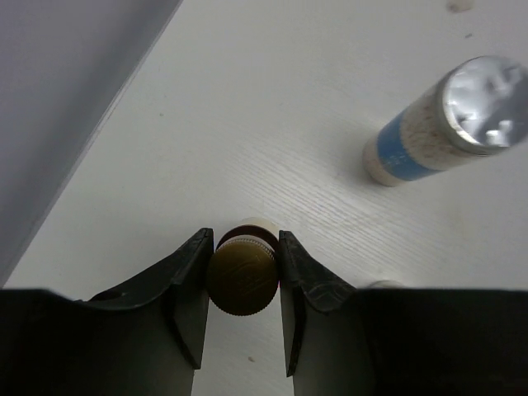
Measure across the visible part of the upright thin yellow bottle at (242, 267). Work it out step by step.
Real size ~ 2.6 cm
Opposite edges: (207, 267), (278, 267)
Size in the image = 278 - 207 = 71 px
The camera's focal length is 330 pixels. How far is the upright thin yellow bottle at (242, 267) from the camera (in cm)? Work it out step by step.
Depth = focal length * real size / size in the image = 330 * 2.6 / 71 = 12.1 cm
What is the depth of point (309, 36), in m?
0.35
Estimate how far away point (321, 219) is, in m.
0.33
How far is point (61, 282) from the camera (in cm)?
32.5
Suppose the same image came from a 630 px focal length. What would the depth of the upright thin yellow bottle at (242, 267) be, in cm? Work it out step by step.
Depth = focal length * real size / size in the image = 630 * 2.6 / 71 = 23.1 cm
